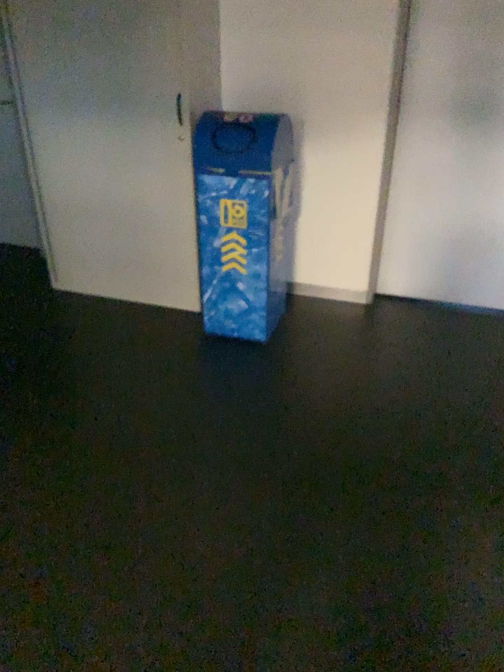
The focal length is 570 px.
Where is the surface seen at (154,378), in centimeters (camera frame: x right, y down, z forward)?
(-45, 23, 264)

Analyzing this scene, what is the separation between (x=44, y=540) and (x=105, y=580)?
0.27 meters

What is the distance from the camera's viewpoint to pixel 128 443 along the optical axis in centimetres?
223

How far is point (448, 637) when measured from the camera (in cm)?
153

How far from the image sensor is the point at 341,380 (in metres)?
2.63

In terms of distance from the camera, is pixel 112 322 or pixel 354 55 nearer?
pixel 354 55

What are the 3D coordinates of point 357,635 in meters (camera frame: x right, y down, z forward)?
(0.29, 0.83, 1.53)

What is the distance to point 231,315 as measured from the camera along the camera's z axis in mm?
2932

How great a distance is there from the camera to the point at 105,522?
73.9 inches

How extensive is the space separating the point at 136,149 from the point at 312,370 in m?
1.44

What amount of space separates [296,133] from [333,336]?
1.10 m

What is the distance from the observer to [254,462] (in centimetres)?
214

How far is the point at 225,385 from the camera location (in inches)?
102

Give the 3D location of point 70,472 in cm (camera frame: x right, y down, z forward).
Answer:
(-66, 53, 208)

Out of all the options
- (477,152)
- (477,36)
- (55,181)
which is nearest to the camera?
(477,36)

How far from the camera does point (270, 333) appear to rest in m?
2.98

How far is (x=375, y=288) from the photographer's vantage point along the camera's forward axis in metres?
3.45

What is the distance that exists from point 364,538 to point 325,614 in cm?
31

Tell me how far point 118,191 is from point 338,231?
4.08 ft

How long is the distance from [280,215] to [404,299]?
0.96 m

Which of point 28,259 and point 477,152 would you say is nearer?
point 477,152

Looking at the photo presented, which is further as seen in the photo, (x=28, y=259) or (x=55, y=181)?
(x=28, y=259)

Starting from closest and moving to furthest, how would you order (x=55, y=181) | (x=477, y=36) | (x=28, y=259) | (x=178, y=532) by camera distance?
(x=178, y=532)
(x=477, y=36)
(x=55, y=181)
(x=28, y=259)
